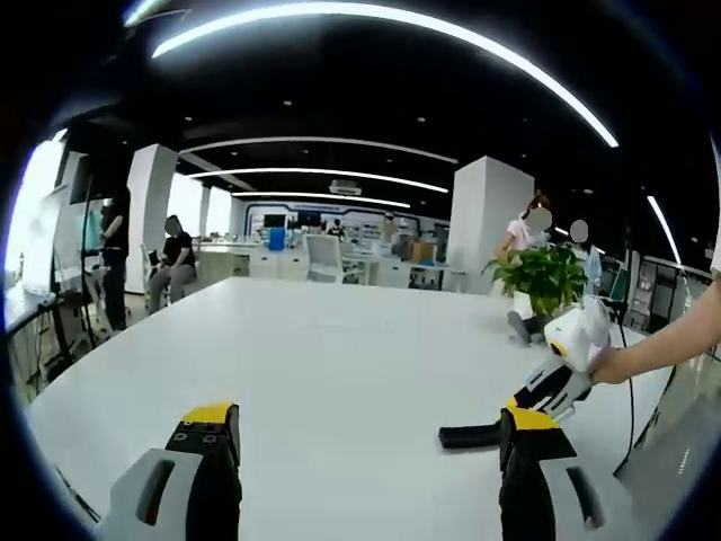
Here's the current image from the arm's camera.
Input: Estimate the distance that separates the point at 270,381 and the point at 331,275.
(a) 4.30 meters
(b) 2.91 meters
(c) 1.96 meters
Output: (c) 1.96 meters
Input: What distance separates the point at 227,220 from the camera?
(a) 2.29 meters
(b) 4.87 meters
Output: (b) 4.87 meters
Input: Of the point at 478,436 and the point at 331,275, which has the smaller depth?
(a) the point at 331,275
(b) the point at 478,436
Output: (b) the point at 478,436
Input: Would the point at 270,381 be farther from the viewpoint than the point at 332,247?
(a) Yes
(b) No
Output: (b) No
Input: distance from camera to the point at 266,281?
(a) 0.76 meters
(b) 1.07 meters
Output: (b) 1.07 meters
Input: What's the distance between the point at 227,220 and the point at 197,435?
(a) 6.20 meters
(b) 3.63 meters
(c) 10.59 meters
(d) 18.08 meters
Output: (a) 6.20 meters
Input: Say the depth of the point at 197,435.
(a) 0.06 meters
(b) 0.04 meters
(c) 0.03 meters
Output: (a) 0.06 meters
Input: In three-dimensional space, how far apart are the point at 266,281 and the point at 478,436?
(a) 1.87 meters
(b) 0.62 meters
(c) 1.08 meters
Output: (c) 1.08 meters
